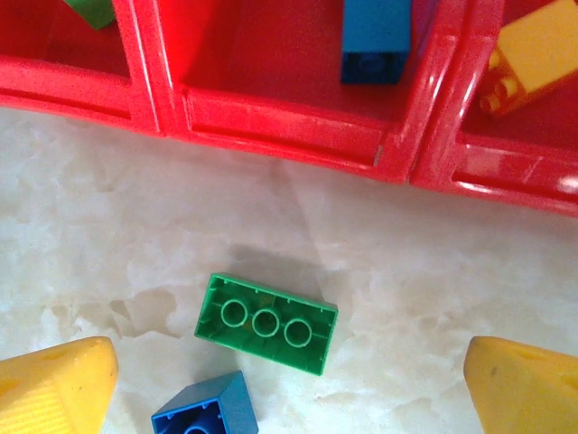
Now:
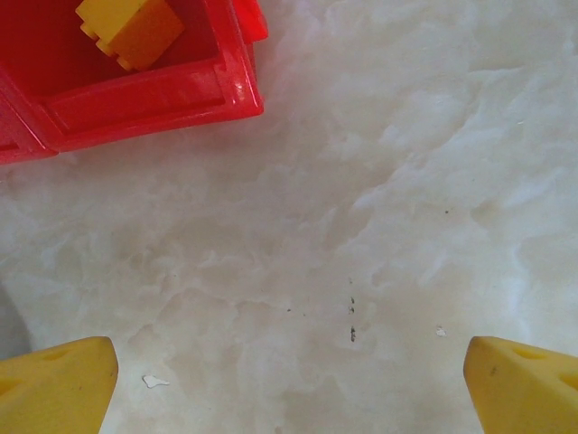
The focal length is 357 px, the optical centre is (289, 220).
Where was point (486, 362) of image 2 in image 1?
on the gripper
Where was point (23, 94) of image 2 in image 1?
[452, 125]
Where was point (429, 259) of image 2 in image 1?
out of view
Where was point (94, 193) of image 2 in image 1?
[389, 227]
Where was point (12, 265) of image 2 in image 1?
[255, 270]
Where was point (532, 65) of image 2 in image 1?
out of view
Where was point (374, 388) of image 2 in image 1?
out of view
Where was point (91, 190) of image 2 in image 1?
[386, 222]
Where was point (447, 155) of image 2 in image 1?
out of view
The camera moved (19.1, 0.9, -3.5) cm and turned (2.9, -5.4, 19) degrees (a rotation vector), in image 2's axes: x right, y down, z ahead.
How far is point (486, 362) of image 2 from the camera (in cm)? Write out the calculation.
In image 1: it moves with the camera, so can't triangulate
Estimated depth ≈ 8.6 cm
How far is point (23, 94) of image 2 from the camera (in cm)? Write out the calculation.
In image 1: (452, 125)
Lens distortion: small
Without the rotation = (452, 125) rotated by (-2.9, 5.4, -19) degrees = (452, 86)
Disparity in x = 452 - 23 = 429 px
Pixels from centre = 452 - 289 = 163 px
Depth = (focal length * move right - pixels from centre * move ahead) / disparity = (357 * 19.1 - 163 * (-3.5)) / 429 = (6818.7 - (-570.5)) / 429 = 7389.2 / 429 = 17.2 cm
